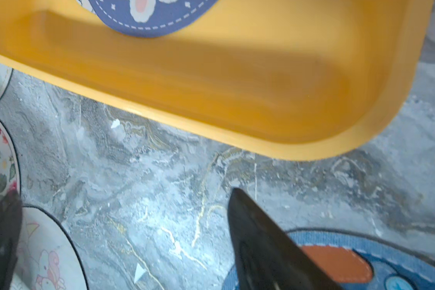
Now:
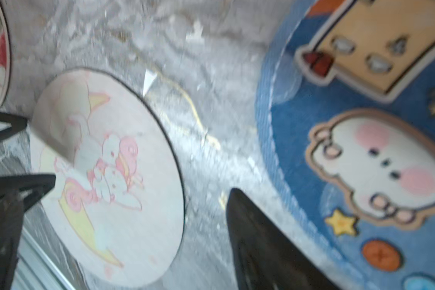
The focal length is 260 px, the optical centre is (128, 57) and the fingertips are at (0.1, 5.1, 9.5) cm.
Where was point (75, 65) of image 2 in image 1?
[79, 235]
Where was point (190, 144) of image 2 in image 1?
out of view
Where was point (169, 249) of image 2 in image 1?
out of view
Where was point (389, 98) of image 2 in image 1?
out of view
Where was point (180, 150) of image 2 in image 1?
out of view
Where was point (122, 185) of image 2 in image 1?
out of view
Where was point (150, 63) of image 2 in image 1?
[141, 259]
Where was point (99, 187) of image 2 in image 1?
out of view
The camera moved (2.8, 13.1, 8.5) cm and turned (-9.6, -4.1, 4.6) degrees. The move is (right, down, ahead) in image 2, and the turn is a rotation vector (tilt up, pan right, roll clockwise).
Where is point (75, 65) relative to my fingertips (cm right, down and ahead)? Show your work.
Match in image 1: (79, 235)
Lens distortion: small, but non-square pixels can throw off triangulation
Depth: about 23.8 cm
Right of the camera = (x - centre x) * depth / focal length = (75 - 128) * 23.8 / 260 = -4.9 cm
Down from the camera = (y - centre y) * depth / focal length = (65 - 57) * 23.8 / 260 = 0.7 cm
From the fingertips = (right, down, depth) - fingertips = (-4.9, 0.7, 23.8) - (0.1, 5.1, 9.5) = (-5.0, -4.4, 14.3) cm
If I closed now, would that point be between the fingertips? no
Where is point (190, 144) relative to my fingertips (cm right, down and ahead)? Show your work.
Match in image 1: out of view, so can't triangulate
Depth: about 17.8 cm
Right of the camera: about 4.3 cm
Down from the camera: about 5.6 cm
From the fingertips = (right, down, depth) - fingertips = (4.3, 5.6, 17.8) - (0.1, 5.1, 9.5) = (4.2, 0.5, 8.3) cm
If I closed now, would that point be between the fingertips? no
